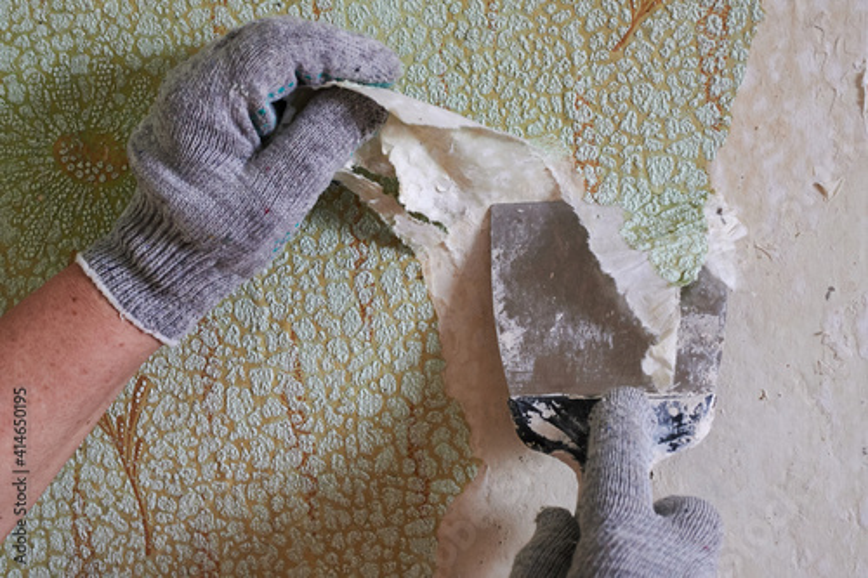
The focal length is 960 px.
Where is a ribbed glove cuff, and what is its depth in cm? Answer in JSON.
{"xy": [155, 273], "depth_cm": 42.8}
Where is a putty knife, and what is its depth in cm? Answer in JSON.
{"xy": [589, 334], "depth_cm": 46.1}
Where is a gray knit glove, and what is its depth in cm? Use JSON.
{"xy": [233, 167], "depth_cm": 42.7}
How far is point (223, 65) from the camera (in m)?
0.421
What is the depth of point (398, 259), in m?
0.485
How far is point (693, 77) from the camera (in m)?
0.455
